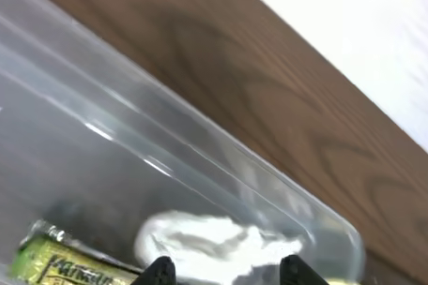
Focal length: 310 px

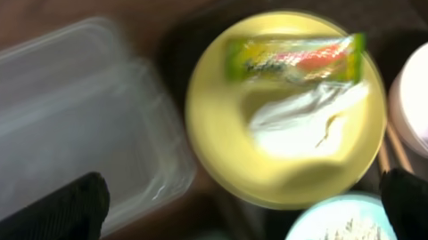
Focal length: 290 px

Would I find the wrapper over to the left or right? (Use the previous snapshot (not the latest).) left
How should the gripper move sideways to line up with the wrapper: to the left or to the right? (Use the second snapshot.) right
